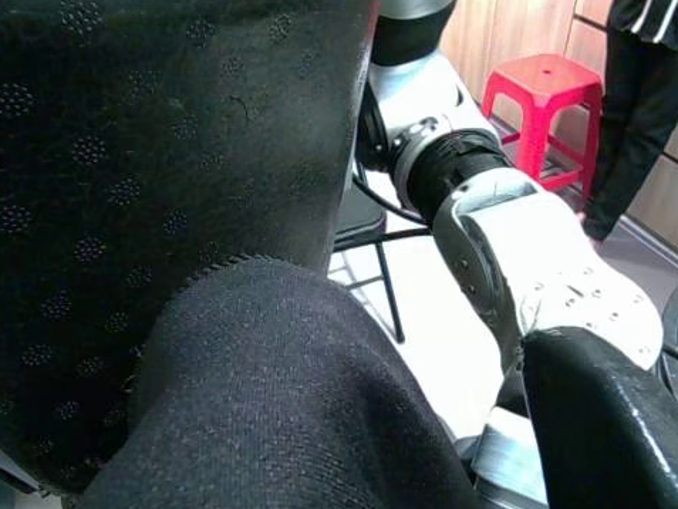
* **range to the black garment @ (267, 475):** 8 cm.
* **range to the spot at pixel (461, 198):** 28 cm.
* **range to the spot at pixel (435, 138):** 32 cm.
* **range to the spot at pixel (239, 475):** 8 cm.
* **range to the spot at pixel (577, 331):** 9 cm.
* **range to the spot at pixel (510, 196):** 28 cm.
